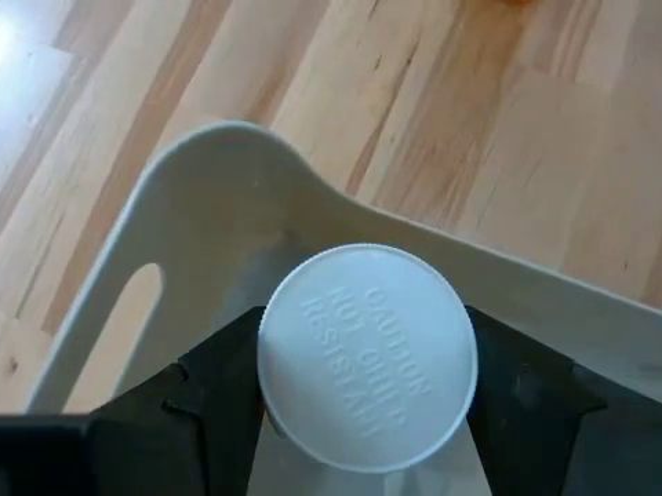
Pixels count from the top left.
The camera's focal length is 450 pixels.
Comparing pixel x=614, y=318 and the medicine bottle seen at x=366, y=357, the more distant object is pixel x=614, y=318.
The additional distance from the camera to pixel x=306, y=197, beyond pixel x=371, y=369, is 2 inches.
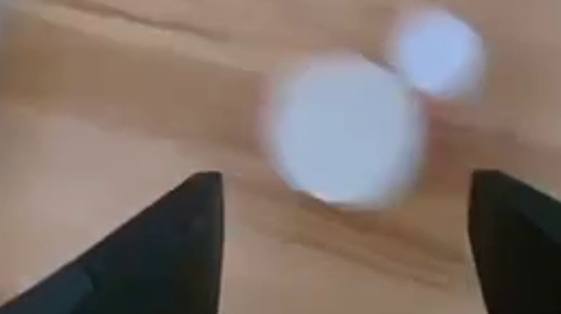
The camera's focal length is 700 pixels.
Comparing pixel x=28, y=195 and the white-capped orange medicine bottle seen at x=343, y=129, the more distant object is pixel x=28, y=195.
